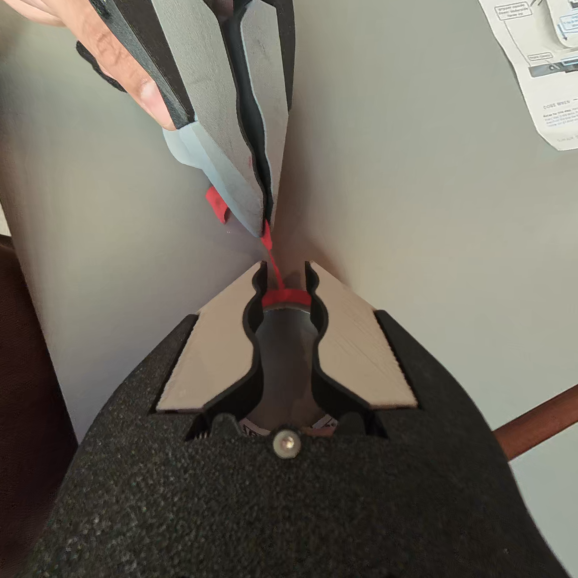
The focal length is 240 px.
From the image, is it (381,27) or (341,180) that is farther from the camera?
(381,27)

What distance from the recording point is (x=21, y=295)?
6.00 inches

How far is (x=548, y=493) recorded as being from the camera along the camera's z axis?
0.512ft

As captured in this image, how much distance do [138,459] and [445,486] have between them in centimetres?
6.2

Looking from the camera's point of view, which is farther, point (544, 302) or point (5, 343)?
point (544, 302)

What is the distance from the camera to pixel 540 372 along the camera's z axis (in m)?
0.167

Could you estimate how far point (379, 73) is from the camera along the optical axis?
192 millimetres

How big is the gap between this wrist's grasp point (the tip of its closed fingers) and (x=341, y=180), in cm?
8.0

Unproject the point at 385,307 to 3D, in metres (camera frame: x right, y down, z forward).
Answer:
(0.066, 0.013, 0.167)

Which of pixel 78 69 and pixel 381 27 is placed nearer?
pixel 78 69

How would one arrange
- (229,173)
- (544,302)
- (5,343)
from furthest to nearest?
1. (544,302)
2. (5,343)
3. (229,173)

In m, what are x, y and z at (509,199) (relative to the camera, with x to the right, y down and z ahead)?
(0.168, -0.068, 0.185)

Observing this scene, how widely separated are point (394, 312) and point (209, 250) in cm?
13.3

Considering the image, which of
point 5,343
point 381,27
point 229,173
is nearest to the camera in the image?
point 229,173

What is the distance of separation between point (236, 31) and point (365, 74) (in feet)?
0.447

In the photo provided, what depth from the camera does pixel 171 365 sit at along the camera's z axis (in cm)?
7.3

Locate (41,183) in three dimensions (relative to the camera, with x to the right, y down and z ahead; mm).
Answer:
(-165, -70, 162)

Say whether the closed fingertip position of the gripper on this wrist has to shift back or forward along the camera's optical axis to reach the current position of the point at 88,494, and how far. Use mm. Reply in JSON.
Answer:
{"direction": "back", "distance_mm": 105}

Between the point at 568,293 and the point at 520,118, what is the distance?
144 mm

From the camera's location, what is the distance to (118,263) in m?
0.159

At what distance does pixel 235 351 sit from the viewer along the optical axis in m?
0.079

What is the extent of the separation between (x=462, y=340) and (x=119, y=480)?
0.194 meters

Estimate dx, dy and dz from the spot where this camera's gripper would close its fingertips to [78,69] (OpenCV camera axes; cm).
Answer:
(-15.2, -14.5, 2.3)

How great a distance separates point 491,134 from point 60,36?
334mm

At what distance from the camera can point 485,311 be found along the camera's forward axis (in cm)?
17.1

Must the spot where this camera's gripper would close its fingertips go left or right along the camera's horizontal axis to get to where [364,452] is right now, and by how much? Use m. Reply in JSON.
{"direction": "right", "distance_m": 0.016}

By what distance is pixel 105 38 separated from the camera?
91 millimetres
